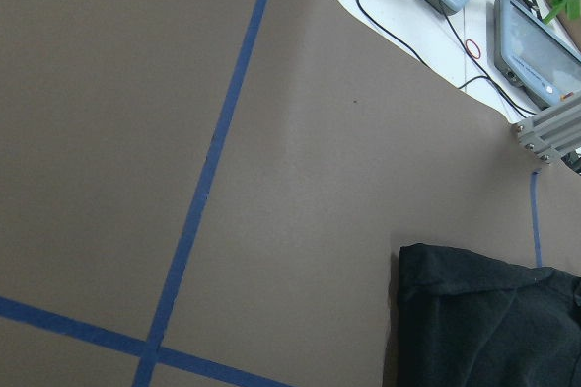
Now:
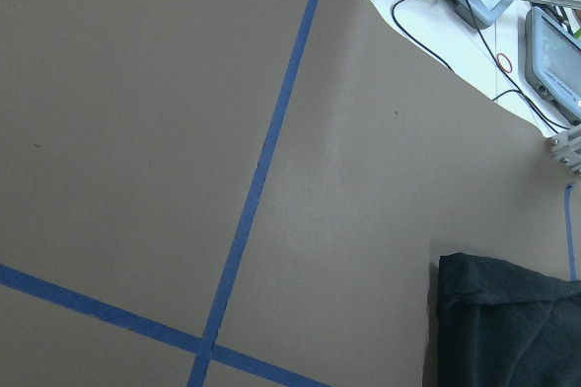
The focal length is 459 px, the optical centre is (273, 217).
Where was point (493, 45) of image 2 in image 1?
[461, 31]
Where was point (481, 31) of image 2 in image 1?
[449, 17]
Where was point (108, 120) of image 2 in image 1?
[41, 115]
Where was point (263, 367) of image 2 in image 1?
[213, 368]
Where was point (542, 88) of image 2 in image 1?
[510, 74]
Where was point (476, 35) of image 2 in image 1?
[444, 21]
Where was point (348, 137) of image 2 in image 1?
[305, 128]
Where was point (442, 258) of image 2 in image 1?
[402, 249]
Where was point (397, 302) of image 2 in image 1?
[355, 295]
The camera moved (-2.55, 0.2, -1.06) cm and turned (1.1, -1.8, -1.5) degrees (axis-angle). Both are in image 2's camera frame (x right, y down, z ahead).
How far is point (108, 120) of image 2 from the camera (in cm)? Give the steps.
In image 1: (41, 115)
Lens distortion: small
With the camera's turn undone = (41, 115) rotated by (-1.1, 1.8, 1.5) degrees = (62, 120)
Shift in x = 62 - 108 = -46 px
Pixels from centre = 62 - 273 = -211 px
Depth = (focal length · move right - pixels from centre · move ahead) / shift = (459 · (-2.55) - (-211) · (-1.06)) / (-46) = (-1170.45 - 223.66) / (-46) = -1394.11 / (-46) = 30.3 cm
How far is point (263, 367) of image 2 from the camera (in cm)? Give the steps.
In image 1: (213, 368)
Lens distortion: small
With the camera's turn undone = (213, 368) rotated by (-1.1, 1.8, 1.5) degrees = (223, 376)
Shift in x = 223 - 263 = -40 px
Pixels from centre = 223 - 273 = -50 px
Depth = (focal length · move right - pixels from centre · move ahead) / shift = (459 · (-2.55) - (-50) · (-1.06)) / (-40) = (-1170.45 - 53) / (-40) = -1223.45 / (-40) = 30.6 cm
